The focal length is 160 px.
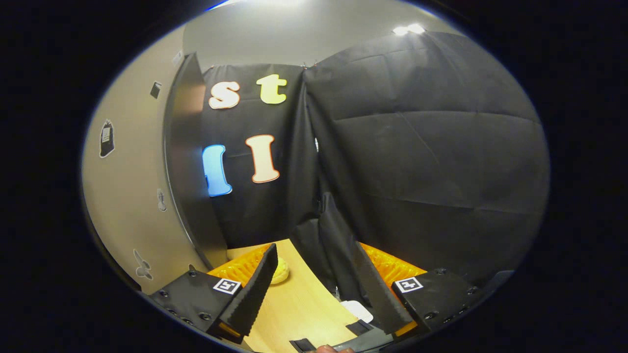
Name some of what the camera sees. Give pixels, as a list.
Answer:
- table [295,304]

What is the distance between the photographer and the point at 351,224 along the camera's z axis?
32.00 inches

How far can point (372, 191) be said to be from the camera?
2.049 feet

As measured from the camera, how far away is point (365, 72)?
1.740ft

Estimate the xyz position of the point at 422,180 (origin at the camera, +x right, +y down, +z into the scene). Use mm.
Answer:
(368, 1, 448)

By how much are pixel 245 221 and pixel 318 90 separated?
979 millimetres

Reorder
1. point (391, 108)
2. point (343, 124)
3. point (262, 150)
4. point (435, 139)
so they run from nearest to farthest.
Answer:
point (435, 139), point (391, 108), point (343, 124), point (262, 150)

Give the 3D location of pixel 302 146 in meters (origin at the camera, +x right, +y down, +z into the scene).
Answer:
(-0.077, -0.235, 0.959)

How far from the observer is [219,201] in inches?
29.20

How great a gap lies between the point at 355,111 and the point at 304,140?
0.416m

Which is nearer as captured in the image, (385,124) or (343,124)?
(385,124)

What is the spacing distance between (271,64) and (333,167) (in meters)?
0.955

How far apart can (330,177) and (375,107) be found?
0.496 m

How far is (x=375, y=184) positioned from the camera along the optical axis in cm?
60.5

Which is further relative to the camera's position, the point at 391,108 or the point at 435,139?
the point at 391,108

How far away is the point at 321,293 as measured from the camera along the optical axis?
0.454m

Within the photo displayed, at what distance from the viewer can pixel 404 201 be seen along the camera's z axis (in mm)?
510

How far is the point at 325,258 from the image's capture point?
983mm
